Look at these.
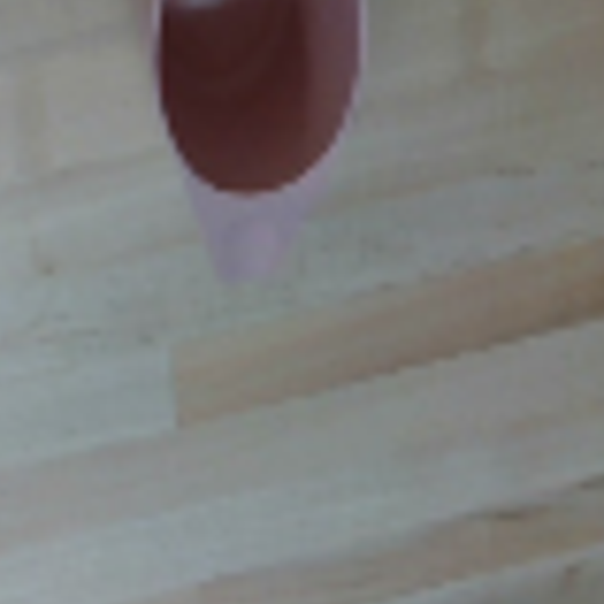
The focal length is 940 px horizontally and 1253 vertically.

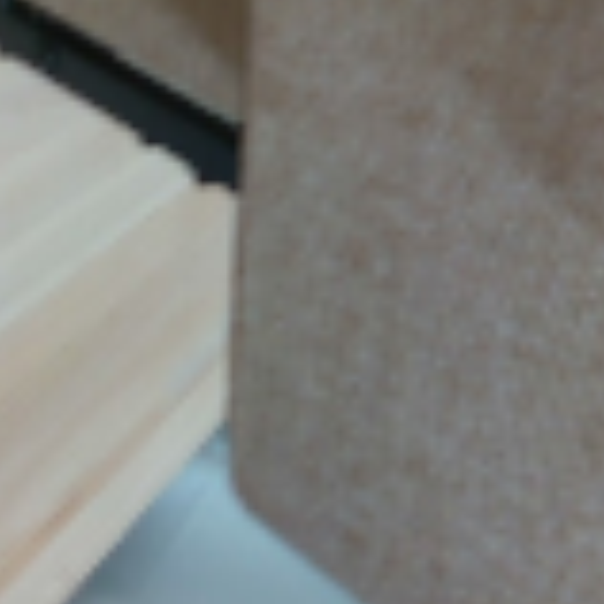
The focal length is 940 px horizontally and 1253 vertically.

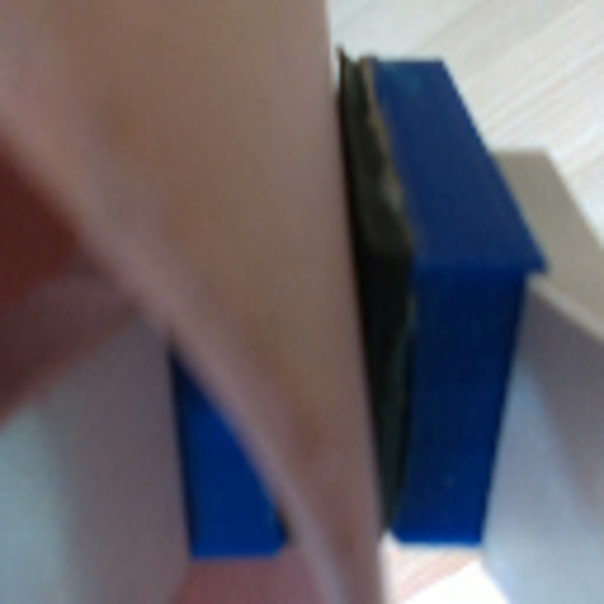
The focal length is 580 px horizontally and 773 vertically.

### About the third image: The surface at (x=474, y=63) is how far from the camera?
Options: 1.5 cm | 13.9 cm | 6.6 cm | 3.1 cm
13.9 cm

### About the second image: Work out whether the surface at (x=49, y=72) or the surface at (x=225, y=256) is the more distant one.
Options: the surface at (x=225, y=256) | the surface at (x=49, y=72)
the surface at (x=225, y=256)

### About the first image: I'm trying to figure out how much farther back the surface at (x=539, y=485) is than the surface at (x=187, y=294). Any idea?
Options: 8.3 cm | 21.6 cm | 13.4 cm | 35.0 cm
8.3 cm

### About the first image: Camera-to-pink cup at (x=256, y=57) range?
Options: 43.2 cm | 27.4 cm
43.2 cm

